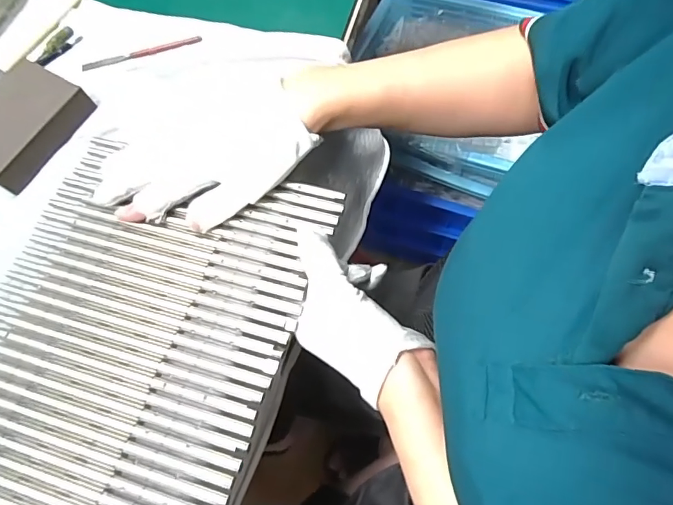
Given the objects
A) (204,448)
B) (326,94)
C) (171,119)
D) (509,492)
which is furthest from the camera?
(171,119)

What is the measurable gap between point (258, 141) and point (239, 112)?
0.049 metres

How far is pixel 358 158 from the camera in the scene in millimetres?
451

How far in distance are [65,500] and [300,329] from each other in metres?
0.169

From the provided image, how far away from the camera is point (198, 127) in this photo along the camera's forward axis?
1.226ft

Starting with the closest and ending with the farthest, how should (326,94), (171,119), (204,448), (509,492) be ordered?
(509,492), (204,448), (326,94), (171,119)

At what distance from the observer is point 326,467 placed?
79.1cm

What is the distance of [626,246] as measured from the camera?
0.171m

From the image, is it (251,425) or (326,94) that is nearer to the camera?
(251,425)

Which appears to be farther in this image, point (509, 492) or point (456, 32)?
point (456, 32)

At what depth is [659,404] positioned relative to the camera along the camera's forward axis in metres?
0.158

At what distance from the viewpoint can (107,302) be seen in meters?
0.337

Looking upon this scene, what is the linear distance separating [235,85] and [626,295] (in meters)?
0.327

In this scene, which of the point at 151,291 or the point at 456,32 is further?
the point at 456,32

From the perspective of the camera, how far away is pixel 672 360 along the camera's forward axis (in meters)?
0.167

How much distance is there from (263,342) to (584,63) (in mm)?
265

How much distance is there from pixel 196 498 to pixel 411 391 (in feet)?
0.467

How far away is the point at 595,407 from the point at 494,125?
0.255 metres

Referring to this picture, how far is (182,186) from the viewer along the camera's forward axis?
345mm

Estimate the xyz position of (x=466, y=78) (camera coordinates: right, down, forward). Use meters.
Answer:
(0.094, -0.127, 0.341)

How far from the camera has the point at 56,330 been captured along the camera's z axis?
0.334 metres

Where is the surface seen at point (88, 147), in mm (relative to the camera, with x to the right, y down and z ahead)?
(-198, -84, 388)

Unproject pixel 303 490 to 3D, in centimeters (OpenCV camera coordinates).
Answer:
(-5.1, 37.8, 75.9)
